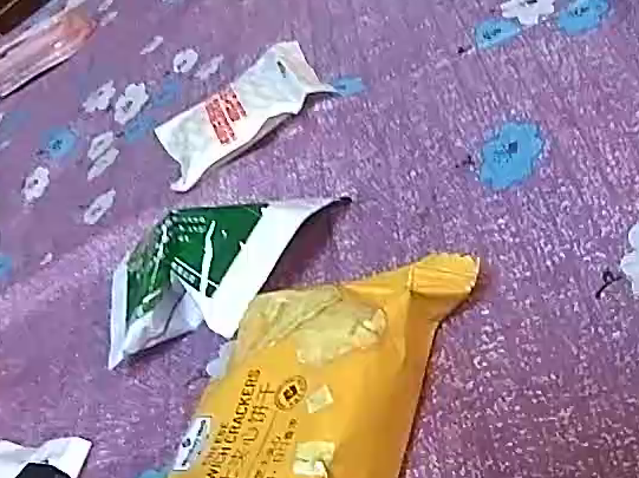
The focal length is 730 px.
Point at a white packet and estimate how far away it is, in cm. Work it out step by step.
Position in the image: (275, 86)
Edge pixels: (173, 156), (309, 64)
Apparent size = √((309 − 173)² + (156 − 64)²) = 164 px
Physical size ≈ 6.9 cm
Distance from the camera = focal length × physical size ÷ apparent size = 730 × 6.9 ÷ 164 = 30.7 cm
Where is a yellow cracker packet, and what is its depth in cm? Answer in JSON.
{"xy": [288, 459], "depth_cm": 13.3}
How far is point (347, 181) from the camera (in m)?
0.231
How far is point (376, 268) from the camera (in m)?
0.199
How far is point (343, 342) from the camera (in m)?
0.148
